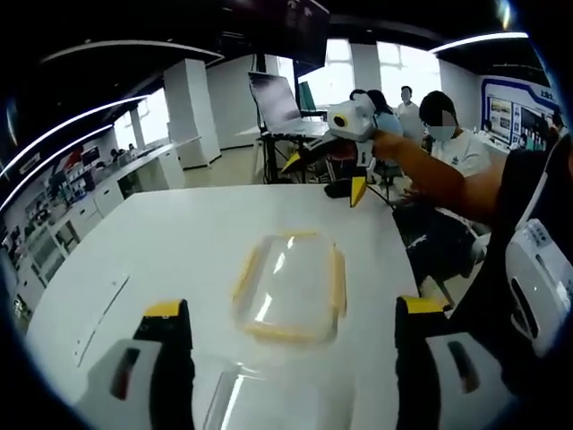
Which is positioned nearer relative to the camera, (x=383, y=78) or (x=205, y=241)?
(x=205, y=241)

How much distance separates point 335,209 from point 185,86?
13.556ft

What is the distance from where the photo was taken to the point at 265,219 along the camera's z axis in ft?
1.428

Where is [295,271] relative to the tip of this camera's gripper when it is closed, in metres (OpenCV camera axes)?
(0.010, 0.043, 0.171)

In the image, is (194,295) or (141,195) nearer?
(194,295)

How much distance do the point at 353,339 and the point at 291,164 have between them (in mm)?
312

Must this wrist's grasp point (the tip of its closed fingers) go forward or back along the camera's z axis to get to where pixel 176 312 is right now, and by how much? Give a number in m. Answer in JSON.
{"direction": "back", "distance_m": 0.048}

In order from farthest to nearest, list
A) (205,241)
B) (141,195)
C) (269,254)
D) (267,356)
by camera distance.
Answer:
1. (141,195)
2. (205,241)
3. (269,254)
4. (267,356)

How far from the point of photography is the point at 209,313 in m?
0.238

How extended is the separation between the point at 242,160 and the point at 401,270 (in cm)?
363.2

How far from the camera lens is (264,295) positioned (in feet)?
0.861

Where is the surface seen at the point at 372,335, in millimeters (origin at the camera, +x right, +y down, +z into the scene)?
(103, 154, 188)

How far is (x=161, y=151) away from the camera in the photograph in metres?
2.301

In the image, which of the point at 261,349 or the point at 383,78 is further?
the point at 383,78

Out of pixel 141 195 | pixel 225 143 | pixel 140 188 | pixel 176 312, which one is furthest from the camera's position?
pixel 225 143

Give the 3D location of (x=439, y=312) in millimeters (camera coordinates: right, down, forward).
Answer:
(75, 50, 64)

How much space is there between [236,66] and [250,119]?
4.901 feet

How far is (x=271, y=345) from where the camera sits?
0.195 metres

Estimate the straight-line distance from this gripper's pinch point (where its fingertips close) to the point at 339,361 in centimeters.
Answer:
14.3

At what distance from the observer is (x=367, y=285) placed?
0.838 ft

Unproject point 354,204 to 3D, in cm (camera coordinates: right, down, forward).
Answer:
(9.5, -1.4, 27.1)

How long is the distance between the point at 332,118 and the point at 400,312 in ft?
1.016

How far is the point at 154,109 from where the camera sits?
361.2 cm

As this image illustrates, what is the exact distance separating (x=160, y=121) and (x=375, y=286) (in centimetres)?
575.9

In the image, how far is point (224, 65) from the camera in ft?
11.131

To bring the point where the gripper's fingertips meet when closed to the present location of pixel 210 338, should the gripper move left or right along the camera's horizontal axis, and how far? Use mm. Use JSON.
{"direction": "left", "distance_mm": 108}

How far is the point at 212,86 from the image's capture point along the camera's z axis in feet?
12.105
